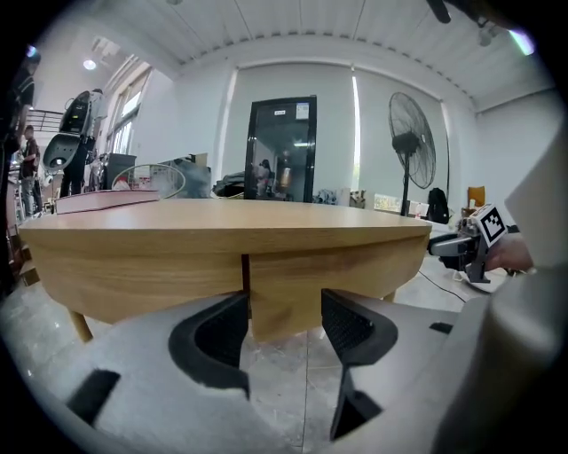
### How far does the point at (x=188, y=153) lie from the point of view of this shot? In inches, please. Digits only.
59

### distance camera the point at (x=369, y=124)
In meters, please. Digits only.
1.34

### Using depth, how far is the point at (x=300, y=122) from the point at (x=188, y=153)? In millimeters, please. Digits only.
1724

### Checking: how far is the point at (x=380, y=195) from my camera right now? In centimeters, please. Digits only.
150

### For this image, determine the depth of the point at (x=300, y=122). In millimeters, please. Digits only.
604

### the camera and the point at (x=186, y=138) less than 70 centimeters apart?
no

